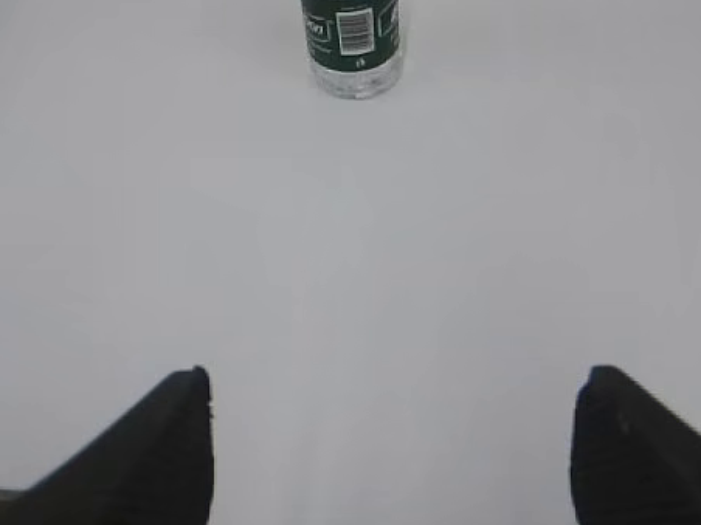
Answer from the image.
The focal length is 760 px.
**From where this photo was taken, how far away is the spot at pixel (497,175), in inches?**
17.2 inches

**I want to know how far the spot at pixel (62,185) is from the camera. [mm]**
449 millimeters

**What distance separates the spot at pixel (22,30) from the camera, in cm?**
53.1 centimeters

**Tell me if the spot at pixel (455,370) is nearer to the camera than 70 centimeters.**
yep

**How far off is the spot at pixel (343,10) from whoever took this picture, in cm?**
40.5 centimeters

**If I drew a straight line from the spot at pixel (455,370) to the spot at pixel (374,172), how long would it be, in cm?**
13.6 centimeters

